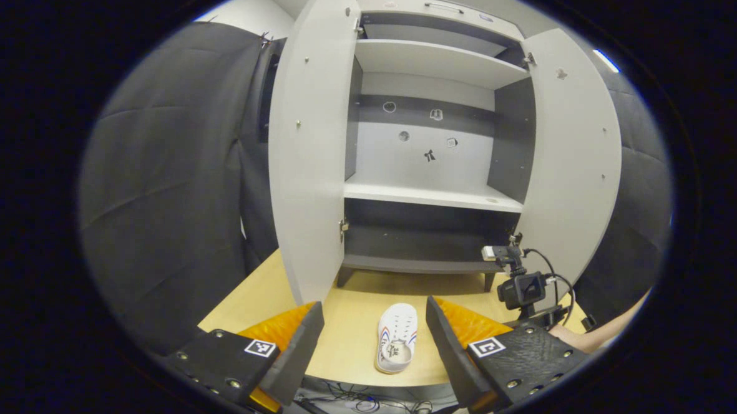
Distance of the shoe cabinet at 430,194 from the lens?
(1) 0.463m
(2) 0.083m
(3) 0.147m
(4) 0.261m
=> 1
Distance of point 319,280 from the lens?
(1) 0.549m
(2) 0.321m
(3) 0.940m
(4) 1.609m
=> 2
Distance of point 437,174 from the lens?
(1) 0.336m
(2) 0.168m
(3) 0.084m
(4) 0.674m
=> 4
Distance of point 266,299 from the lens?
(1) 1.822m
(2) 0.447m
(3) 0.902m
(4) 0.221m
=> 2
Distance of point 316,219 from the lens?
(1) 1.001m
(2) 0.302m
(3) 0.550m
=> 2
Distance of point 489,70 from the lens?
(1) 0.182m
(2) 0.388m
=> 2
